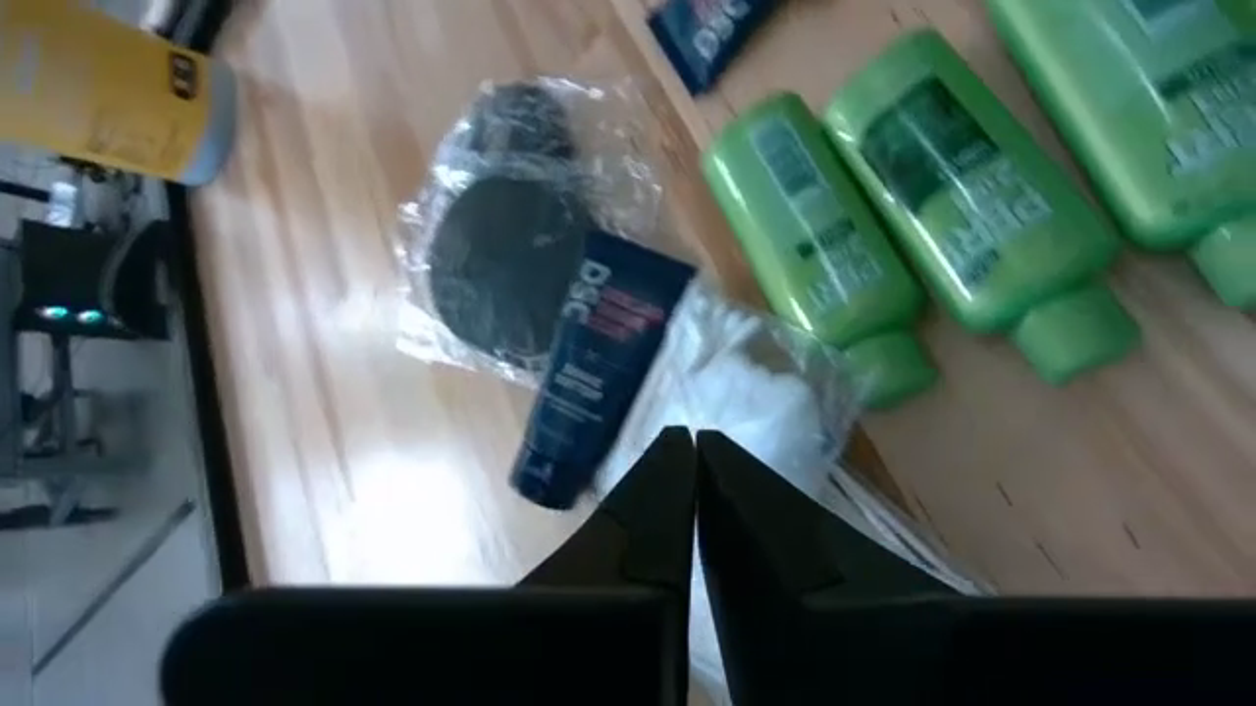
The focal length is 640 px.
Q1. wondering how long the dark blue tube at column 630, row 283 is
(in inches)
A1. It's 4.0 in long.

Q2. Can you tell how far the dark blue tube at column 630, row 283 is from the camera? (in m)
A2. Maybe 0.235 m.

